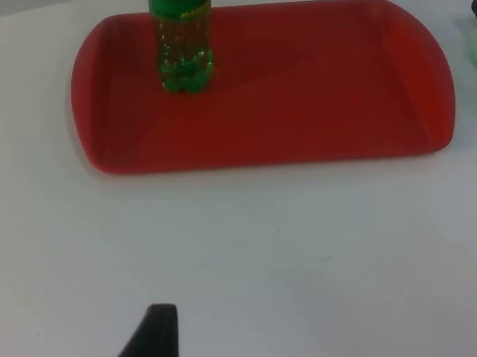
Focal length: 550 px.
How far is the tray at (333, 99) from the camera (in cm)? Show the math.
Actual size ≈ 37.9 cm
Opposite edges: (71, 97), (450, 72)
Apparent size = √((450 - 71)² + (97 - 72)²) = 380 px
Distance = focal length · actual size / apparent size = 550 · 37.9 / 380 = 54.9 cm
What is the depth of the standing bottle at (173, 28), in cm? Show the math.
Actual size ≈ 5.5 cm
Opposite edges: (154, 29), (209, 27)
Apparent size = √((209 - 154)² + (29 - 27)²) = 55 px
Distance = focal length · actual size / apparent size = 550 · 5.5 / 55 = 55.0 cm
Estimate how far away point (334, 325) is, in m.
0.42
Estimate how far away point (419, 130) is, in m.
0.54
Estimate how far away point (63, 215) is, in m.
0.50
